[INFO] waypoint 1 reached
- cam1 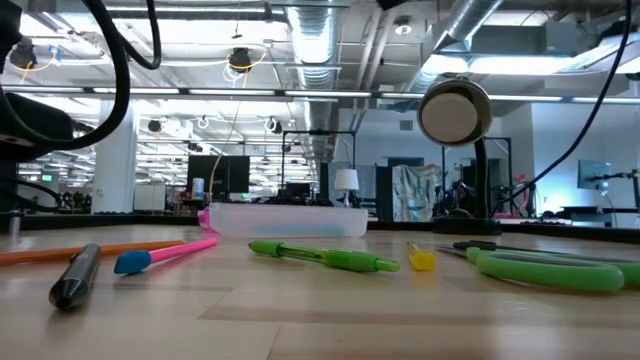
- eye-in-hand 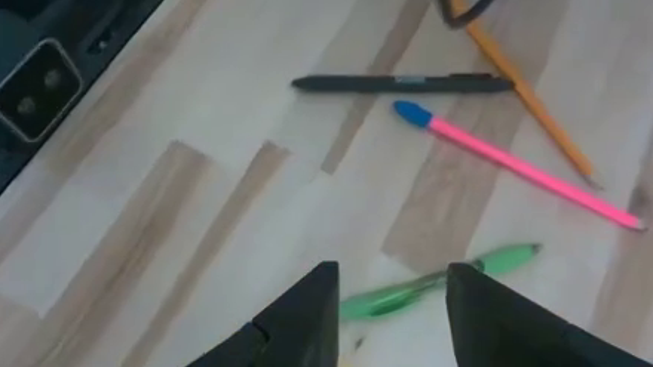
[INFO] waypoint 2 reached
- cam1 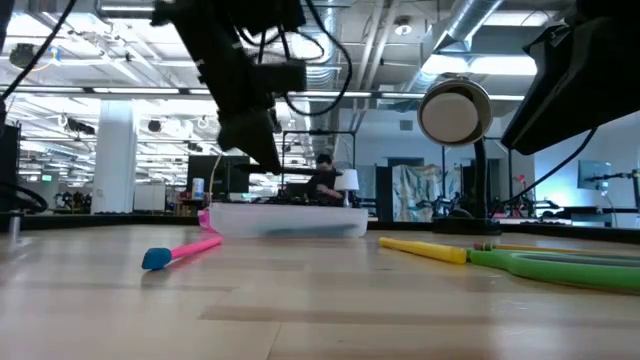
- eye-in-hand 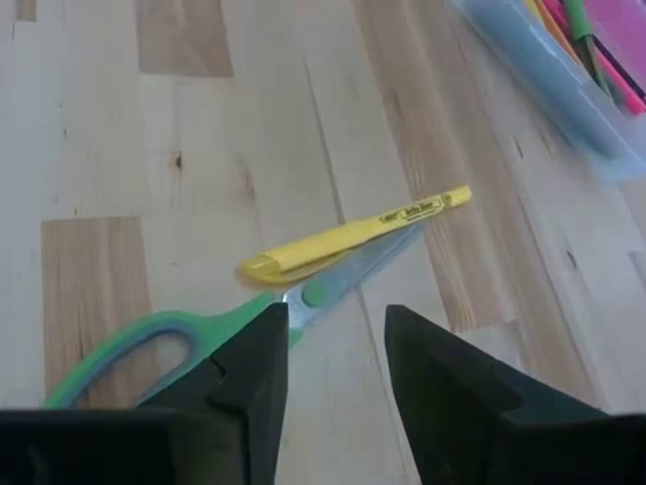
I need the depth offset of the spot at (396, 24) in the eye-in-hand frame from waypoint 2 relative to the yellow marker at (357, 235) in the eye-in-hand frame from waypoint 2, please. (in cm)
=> About 7.7 cm.
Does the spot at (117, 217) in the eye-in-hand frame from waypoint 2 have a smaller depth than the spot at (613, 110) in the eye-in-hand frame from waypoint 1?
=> Yes.
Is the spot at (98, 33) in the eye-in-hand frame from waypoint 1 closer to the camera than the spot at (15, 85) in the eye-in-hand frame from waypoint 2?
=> No.
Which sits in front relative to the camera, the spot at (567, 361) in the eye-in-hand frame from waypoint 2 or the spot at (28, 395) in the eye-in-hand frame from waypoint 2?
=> The spot at (28, 395) in the eye-in-hand frame from waypoint 2.
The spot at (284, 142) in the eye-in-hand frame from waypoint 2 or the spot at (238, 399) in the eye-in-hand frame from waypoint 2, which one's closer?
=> The spot at (238, 399) in the eye-in-hand frame from waypoint 2.
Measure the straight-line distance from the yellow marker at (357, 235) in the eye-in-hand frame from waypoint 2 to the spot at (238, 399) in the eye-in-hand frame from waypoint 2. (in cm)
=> About 15.6 cm.
